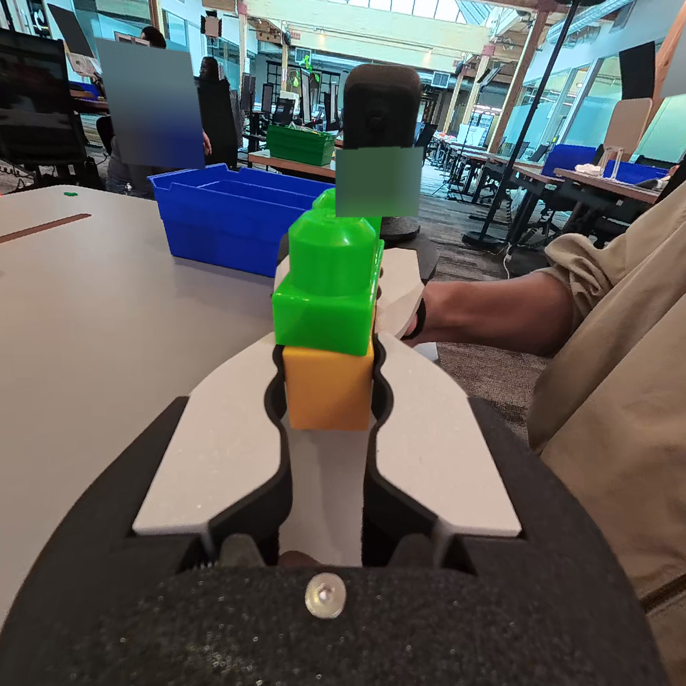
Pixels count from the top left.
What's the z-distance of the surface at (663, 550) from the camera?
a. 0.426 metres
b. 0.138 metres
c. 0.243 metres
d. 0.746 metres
c
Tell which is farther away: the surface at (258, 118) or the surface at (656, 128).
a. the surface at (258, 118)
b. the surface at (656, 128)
a
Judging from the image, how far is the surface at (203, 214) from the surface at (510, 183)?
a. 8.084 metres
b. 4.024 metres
b
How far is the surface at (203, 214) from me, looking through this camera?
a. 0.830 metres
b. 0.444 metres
b
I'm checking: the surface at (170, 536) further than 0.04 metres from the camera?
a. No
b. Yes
b
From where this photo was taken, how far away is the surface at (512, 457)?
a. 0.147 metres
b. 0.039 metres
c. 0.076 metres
c
